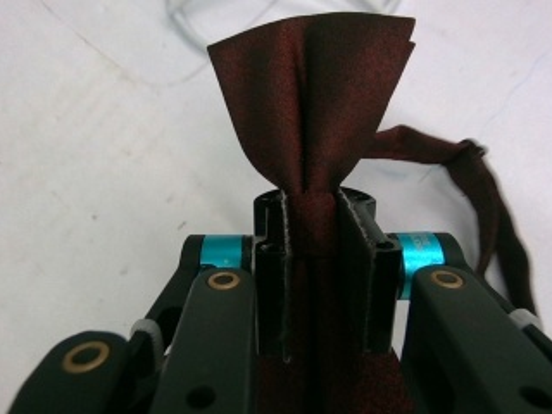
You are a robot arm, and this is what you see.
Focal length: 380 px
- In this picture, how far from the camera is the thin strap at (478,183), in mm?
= 162
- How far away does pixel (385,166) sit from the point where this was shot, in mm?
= 173
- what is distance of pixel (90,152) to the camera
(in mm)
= 193
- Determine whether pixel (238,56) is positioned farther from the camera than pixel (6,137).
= no
